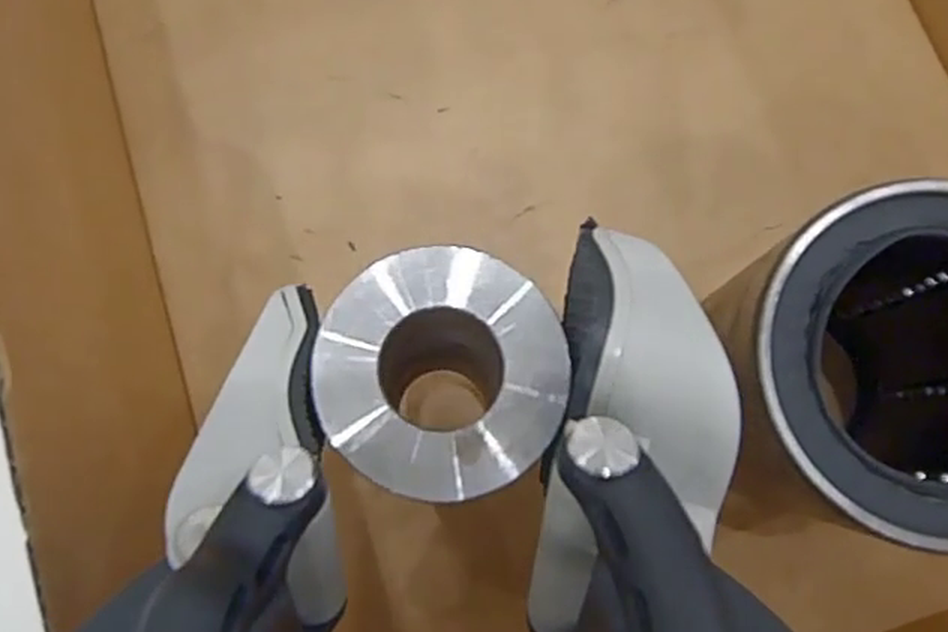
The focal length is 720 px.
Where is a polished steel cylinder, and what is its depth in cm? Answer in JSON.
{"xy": [935, 355], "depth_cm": 12.4}
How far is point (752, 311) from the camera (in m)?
0.100
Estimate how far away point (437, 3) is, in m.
0.186
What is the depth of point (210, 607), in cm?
7.2
